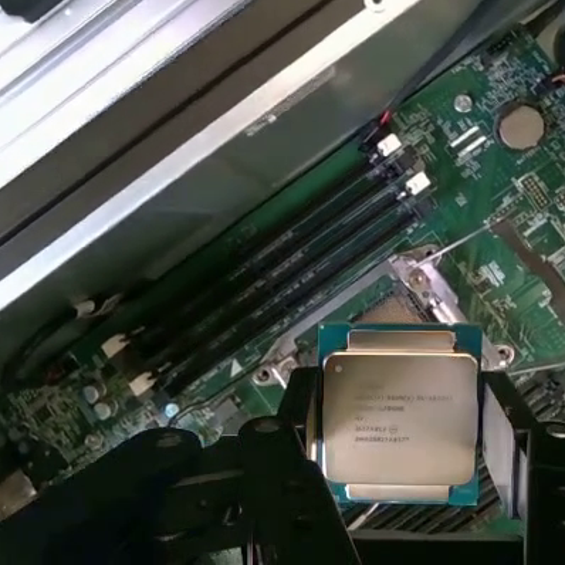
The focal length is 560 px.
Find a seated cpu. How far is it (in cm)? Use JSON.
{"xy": [396, 426], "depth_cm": 13.7}
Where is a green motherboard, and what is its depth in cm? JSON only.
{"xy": [473, 178], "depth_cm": 25.8}
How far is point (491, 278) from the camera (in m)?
0.26
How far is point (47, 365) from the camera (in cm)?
25.8
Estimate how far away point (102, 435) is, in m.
0.26
